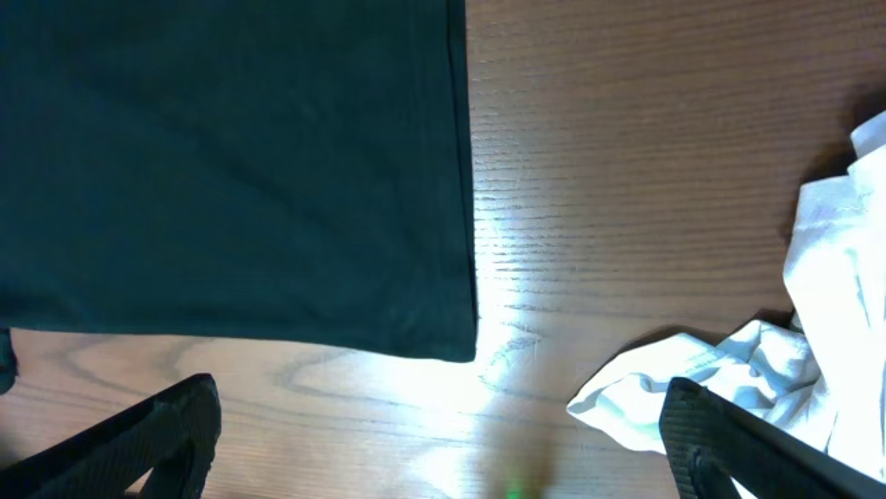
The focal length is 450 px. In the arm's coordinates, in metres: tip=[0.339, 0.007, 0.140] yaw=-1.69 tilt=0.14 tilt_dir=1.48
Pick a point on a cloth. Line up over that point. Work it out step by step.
Cloth: at (798, 376)
Spot straight below the gripper: (483, 191)
Offset right in the image ~ 0.165 m
Offset up in the image ~ -0.083 m
Image right, in the arm's axes = (cos(yaw), sin(yaw)) = (cos(-1.69), sin(-1.69)) = (-0.119, -0.993)
Image up, in the arm's axes = (-sin(yaw), cos(yaw)) = (0.993, -0.119)
Move = offset right * image right + offset up * image up = 0.165 * (-0.119, -0.993) + (-0.083) * (0.993, -0.119) = (-0.102, -0.154) m
New position = tip + move = (0.339, 0.007) + (-0.102, -0.154) = (0.237, -0.147) m
Length of the move = sqrt((-0.102)**2 + (-0.154)**2) = 0.185 m
Lined up before moving (within 0.02 m)? 0.185 >= 0.02, so no
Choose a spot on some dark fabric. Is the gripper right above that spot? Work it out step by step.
Dark fabric: at (236, 137)
Spot straight below the gripper: (483, 191)
Offset right in the image ~ -0.136 m
Offset up in the image ~ 0.024 m
Image right, in the arm's axes = (cos(yaw), sin(yaw)) = (cos(-1.69), sin(-1.69)) = (-0.119, -0.993)
Image up, in the arm's axes = (-sin(yaw), cos(yaw)) = (0.993, -0.119)
Move = offset right * image right + offset up * image up = -0.136 * (-0.119, -0.993) + 0.024 * (0.993, -0.119) = (0.040, 0.132) m
New position = tip + move = (0.339, 0.007) + (0.040, 0.132) = (0.379, 0.139) m
Length of the move = sqrt(0.040**2 + 0.132**2) = 0.138 m
Lined up (within 0.02 m)? 0.138 >= 0.02, so no
